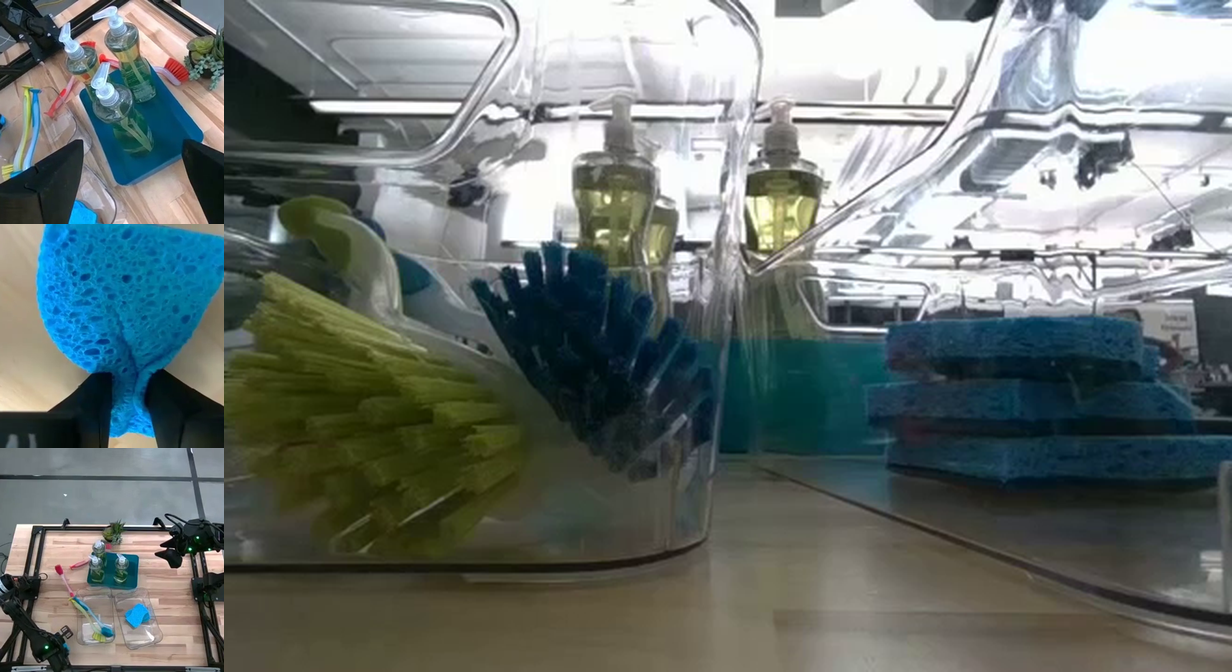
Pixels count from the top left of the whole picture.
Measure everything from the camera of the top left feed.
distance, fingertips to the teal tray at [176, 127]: 0.363 metres
